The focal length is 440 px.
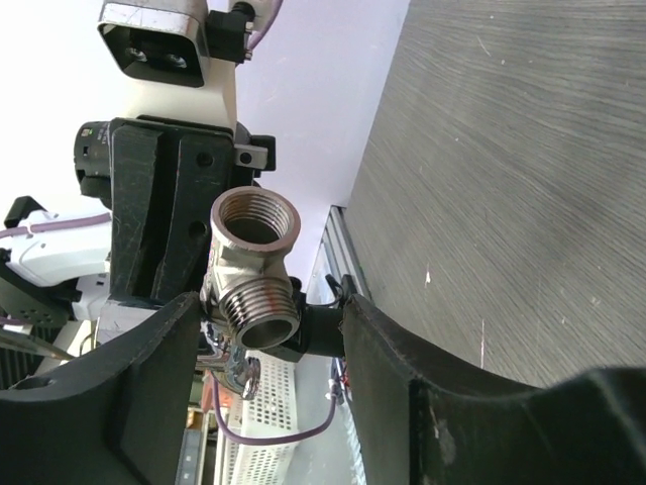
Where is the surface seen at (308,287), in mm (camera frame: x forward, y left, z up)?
(899, 32, -92)

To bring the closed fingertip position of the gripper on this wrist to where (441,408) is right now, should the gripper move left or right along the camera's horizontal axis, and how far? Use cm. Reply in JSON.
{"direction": "right", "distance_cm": 3.5}

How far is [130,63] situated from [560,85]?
10.09 inches

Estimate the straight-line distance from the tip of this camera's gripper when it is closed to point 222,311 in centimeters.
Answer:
2.6

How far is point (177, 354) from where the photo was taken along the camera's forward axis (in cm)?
11.2

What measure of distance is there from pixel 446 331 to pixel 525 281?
0.317 ft

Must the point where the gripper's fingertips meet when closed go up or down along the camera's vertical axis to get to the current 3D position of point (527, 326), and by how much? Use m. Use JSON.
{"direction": "down", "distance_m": 0.032}

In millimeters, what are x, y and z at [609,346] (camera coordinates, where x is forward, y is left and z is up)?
(224, -138, -50)

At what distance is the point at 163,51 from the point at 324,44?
55.5 cm

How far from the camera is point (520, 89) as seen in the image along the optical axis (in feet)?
1.08

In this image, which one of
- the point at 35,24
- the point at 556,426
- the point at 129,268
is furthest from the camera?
the point at 35,24

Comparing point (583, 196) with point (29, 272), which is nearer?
point (583, 196)

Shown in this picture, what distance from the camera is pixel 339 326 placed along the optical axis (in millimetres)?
538

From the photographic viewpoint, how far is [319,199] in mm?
814

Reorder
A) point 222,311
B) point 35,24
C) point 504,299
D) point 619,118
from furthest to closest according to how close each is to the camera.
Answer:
point 35,24 → point 504,299 → point 619,118 → point 222,311

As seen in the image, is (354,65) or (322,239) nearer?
(354,65)

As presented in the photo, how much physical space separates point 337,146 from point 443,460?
2.399ft

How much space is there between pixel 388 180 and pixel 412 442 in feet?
1.66

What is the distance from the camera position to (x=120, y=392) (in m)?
0.07

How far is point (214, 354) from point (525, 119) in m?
0.27

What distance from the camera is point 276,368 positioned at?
85.0 centimetres

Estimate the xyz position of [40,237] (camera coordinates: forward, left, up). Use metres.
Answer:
(0.376, 0.260, 0.004)

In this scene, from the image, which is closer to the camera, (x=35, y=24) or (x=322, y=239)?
(x=35, y=24)

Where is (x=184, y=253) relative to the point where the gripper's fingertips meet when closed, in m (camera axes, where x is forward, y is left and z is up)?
(0.048, 0.045, 0.015)

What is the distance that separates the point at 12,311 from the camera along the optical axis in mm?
425

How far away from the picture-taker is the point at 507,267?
0.31 meters

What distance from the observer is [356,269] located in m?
0.62
